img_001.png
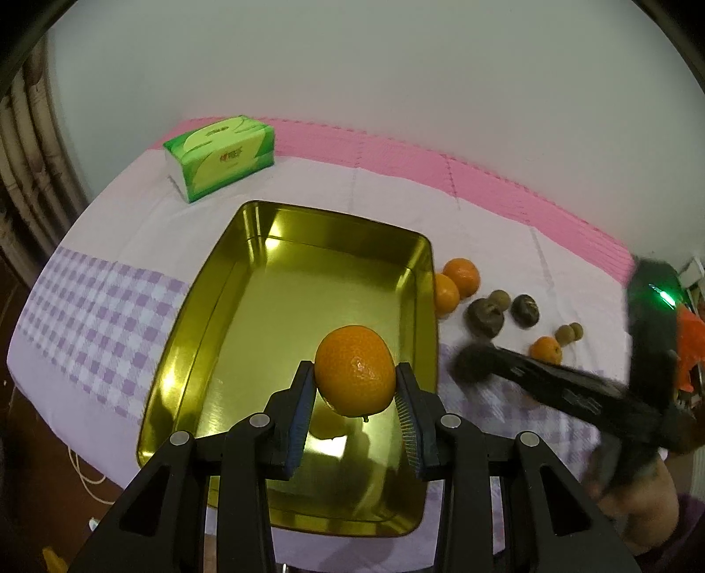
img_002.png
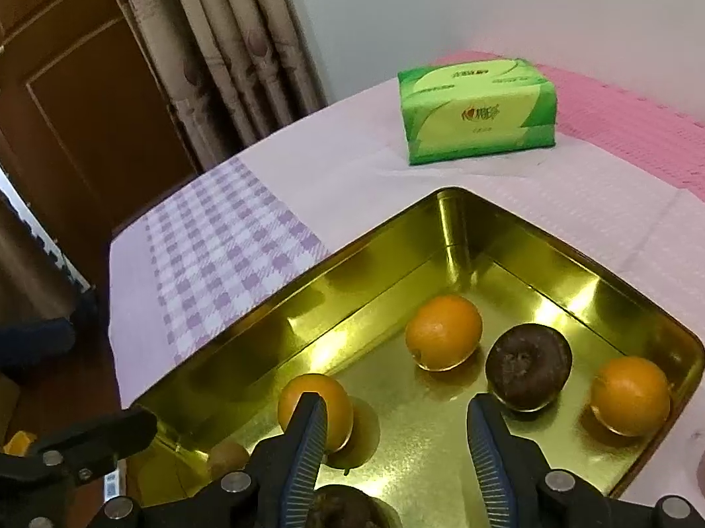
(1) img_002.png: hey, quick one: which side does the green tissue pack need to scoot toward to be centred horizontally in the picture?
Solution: Left
